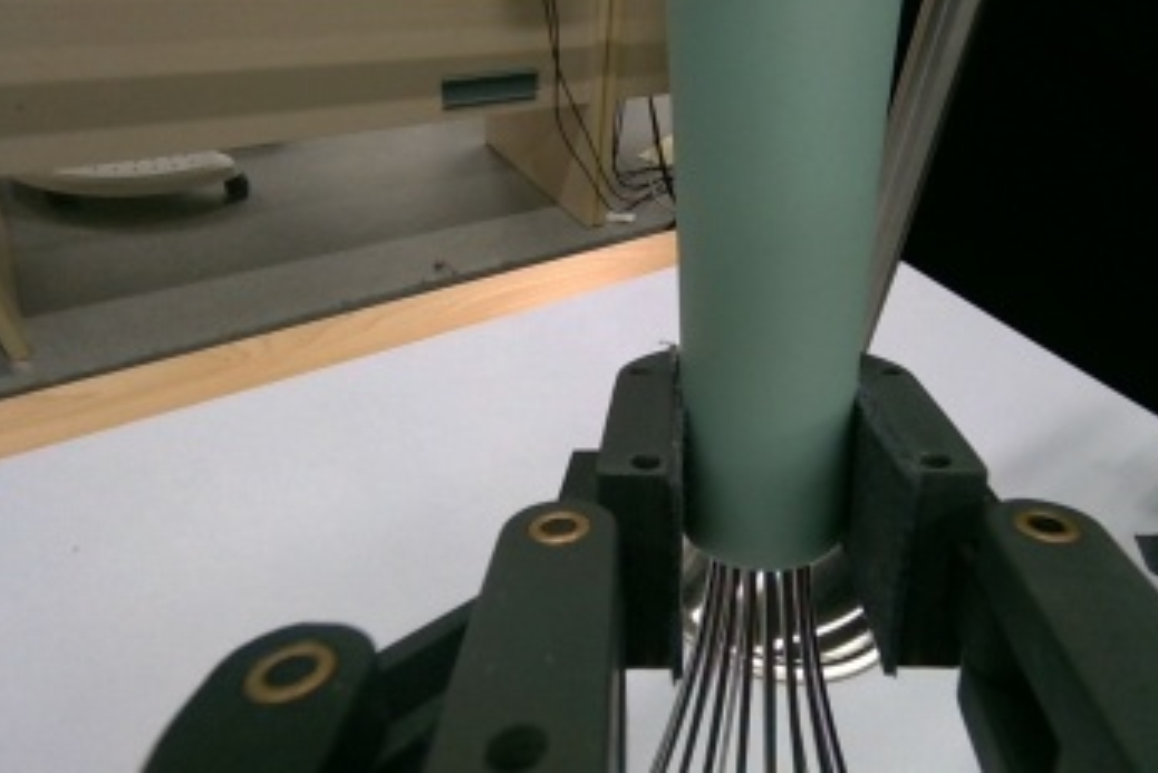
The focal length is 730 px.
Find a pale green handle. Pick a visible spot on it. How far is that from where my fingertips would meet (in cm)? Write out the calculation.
Where the fingertips would meet: pixel (745, 420), depth ≈ 11.4 cm
Pale green handle: pixel (778, 31), depth ≈ 7.0 cm
Forward = object depth - fingertip depth = 7.0 - 11.4 = -4.4 cm
Right of the fingertips ≈ 0.0 cm
Down from the fingertips ≈ -4.0 cm
Distance = √(forward² + right² + down²) = √((-4.4)² + 0.0² + (-4.0)²) = 5.9 cm
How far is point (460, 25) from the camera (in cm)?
138.8
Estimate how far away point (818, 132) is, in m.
0.074
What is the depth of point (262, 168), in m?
1.902
